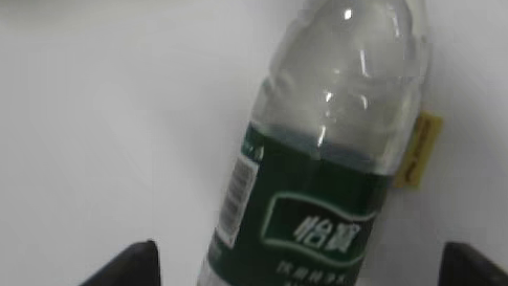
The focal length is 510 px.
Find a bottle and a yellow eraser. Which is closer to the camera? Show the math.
Bottle: at (338, 103), depth ≈ 17.4 cm
Yellow eraser: at (428, 124), depth ≈ 21.4 cm
Compare the depths: 17.4 < 21.4
Closer to the camera: bottle
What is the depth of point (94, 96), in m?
0.234
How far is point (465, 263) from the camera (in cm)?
10.4
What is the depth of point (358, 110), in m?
0.176
